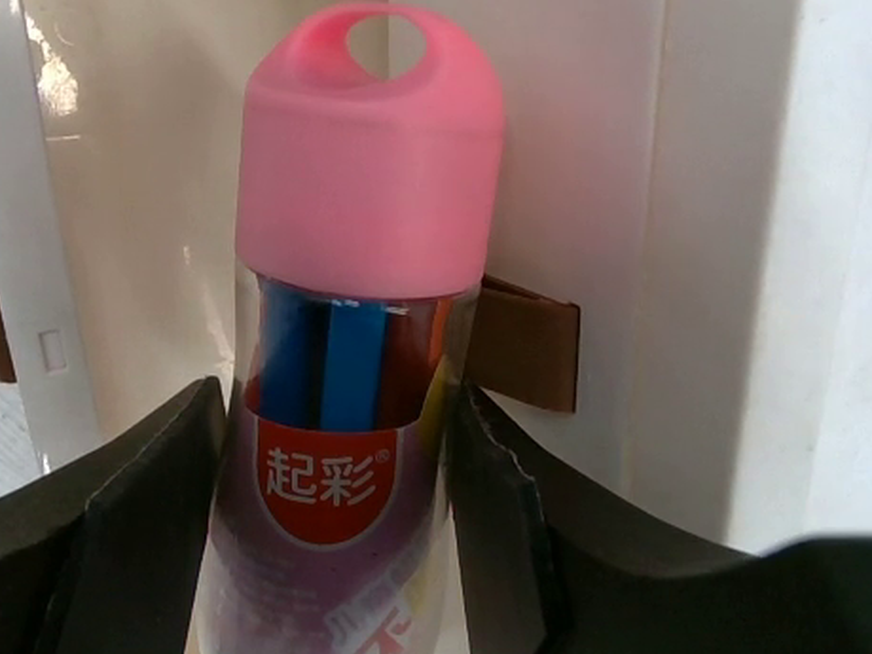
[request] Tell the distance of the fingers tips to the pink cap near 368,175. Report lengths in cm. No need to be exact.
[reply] The fingertips are 5 cm from the pink cap near 368,175.
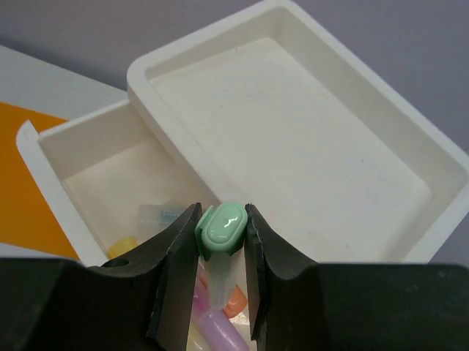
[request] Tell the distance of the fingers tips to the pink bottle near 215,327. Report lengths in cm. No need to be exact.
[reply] The fingertips are 12 cm from the pink bottle near 215,327.
